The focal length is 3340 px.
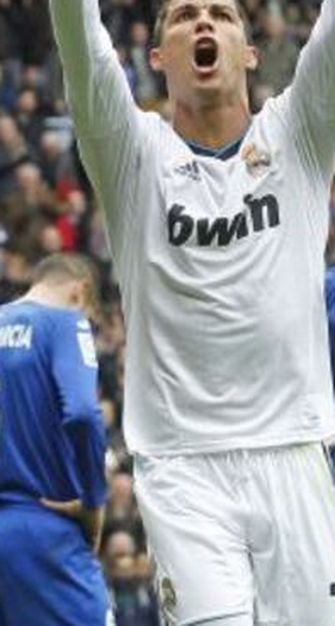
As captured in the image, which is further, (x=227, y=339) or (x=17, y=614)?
(x=17, y=614)

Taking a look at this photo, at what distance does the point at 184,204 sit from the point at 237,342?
0.35 m

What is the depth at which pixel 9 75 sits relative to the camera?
97.5ft

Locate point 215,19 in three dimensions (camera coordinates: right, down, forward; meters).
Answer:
(0.11, -0.70, 8.01)

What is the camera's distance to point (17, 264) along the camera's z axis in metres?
16.9

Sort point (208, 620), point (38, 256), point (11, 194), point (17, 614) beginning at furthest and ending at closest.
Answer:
1. point (11, 194)
2. point (38, 256)
3. point (17, 614)
4. point (208, 620)

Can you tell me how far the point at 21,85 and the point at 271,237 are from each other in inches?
855

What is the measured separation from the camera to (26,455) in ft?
39.2

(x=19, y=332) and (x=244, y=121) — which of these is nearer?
(x=244, y=121)

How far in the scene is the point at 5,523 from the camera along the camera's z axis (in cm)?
1197

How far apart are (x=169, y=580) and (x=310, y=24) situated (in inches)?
976

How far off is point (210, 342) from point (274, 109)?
621 mm

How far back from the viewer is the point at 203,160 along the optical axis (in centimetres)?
802

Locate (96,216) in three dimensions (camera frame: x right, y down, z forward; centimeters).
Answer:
(-60, -80, 2792)

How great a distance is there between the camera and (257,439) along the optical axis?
7861mm

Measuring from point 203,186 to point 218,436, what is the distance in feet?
1.98

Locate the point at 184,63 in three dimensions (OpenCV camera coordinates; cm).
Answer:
(4, -60, 800)

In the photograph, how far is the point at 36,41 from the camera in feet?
99.8

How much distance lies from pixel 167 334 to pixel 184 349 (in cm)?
6

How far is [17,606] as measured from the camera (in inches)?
470

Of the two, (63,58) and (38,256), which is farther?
(38,256)

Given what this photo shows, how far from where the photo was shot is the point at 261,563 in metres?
7.81

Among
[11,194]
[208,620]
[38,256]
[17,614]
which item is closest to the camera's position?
[208,620]
